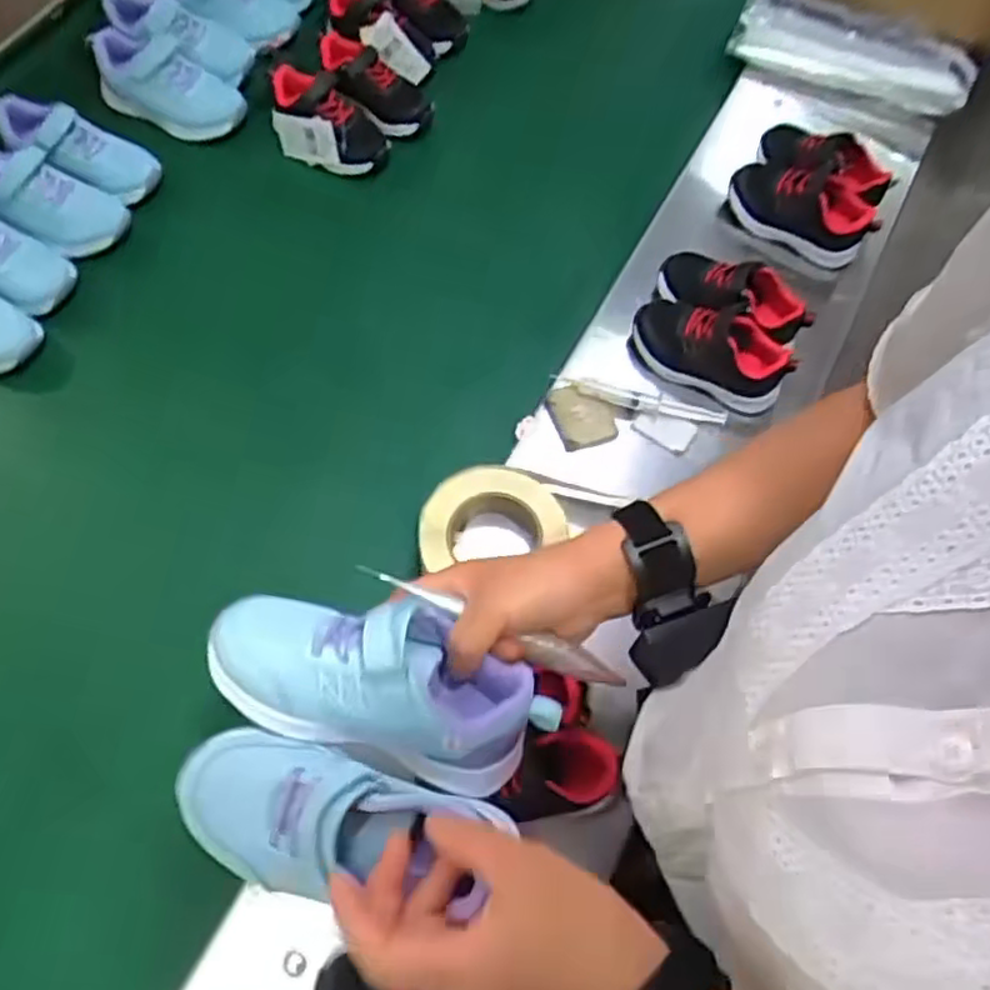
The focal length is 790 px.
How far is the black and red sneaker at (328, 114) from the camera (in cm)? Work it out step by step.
Opposite edges: (274, 132), (382, 133)
True span across the view ≈ 12.4 cm
Span in the image = sqrt((382 - 274)^2 + (133 - 132)^2) = 108 px
Depth = focal length * true span / span in the image = 790 * 12.4 / 108 = 90.7 cm
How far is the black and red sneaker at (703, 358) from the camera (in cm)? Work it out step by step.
Opposite edges: (634, 315), (781, 384)
True span across the view ≈ 15.7 cm
Span in the image = sqrt((781 - 634)^2 + (384 - 315)^2) = 162 px
Depth = focal length * true span / span in the image = 790 * 15.7 / 162 = 76.6 cm
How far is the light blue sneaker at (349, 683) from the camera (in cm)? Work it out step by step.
Opposite edges: (214, 620), (527, 726)
True span across the view ≈ 17.8 cm
Span in the image = sqrt((527 - 214)^2 + (726 - 620)^2) = 330 px
Depth = focal length * true span / span in the image = 790 * 17.8 / 330 = 42.6 cm
